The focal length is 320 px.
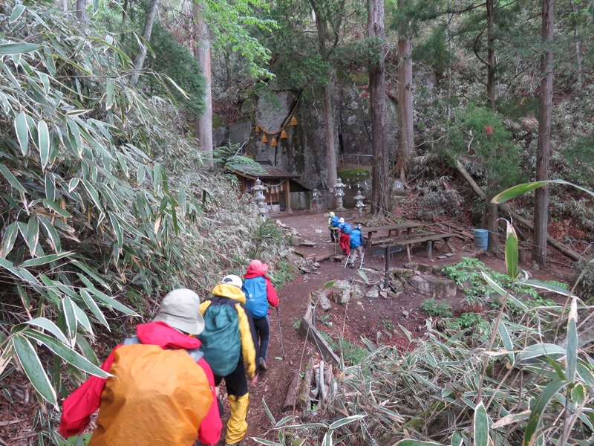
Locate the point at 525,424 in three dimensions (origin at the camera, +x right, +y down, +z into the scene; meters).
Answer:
(0.89, 0.78, 1.26)

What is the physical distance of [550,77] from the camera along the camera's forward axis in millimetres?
7285

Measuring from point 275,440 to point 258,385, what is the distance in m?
0.83

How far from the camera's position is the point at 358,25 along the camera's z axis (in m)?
16.9

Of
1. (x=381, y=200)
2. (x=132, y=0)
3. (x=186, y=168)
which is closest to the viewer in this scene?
(x=186, y=168)

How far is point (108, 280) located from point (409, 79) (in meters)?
14.4

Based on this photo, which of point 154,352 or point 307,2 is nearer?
point 154,352

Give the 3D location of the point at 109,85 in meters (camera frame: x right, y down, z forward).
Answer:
(-1.39, -1.02, 2.40)

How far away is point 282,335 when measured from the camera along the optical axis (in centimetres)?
441

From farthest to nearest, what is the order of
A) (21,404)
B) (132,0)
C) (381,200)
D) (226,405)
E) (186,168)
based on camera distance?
(381,200) → (132,0) → (186,168) → (226,405) → (21,404)

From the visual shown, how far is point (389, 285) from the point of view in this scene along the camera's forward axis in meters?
6.89

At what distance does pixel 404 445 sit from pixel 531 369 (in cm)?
62

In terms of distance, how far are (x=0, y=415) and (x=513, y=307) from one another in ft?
21.9

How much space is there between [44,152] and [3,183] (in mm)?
677

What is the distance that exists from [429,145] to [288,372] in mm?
14141

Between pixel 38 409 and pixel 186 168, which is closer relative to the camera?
pixel 38 409

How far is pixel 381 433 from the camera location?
1.77 m

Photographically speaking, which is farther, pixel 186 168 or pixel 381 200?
pixel 381 200

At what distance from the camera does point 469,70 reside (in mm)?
16656

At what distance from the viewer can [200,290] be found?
4.21 meters

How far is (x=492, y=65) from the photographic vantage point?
8.28 metres

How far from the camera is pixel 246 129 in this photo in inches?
853

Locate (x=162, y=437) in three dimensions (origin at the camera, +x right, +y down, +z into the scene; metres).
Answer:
(-0.52, 0.82, 1.24)
